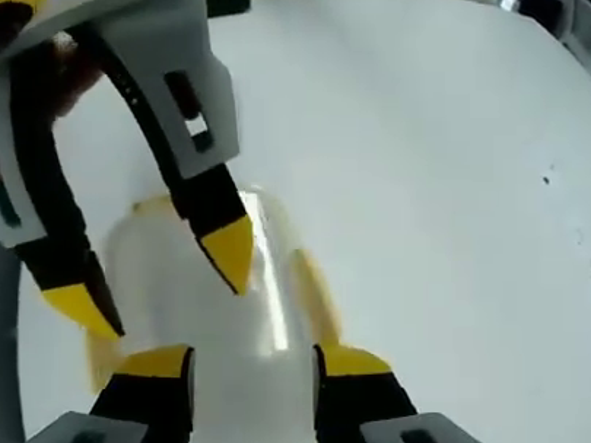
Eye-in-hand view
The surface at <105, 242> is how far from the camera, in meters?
0.23
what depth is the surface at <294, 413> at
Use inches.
7
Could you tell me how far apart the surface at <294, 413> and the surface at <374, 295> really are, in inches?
4
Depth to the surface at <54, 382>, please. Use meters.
0.17
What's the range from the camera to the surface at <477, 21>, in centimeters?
48
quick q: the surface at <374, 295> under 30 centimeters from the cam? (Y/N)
Y
